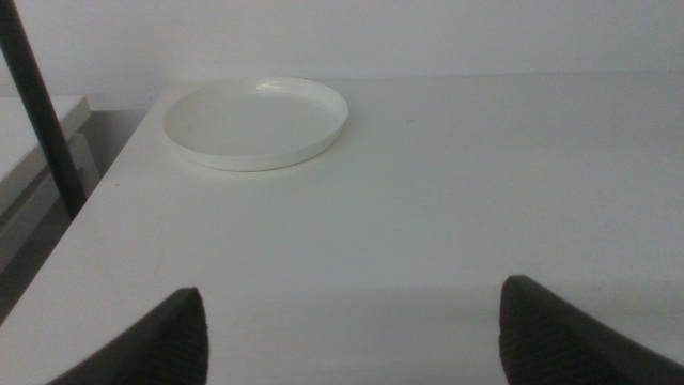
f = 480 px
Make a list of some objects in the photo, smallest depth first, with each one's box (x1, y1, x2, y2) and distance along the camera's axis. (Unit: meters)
- black pole: [0, 0, 86, 219]; 0.379 m
- white drawer unit: [0, 96, 99, 271]; 0.464 m
- white round plate: [162, 77, 348, 171]; 0.517 m

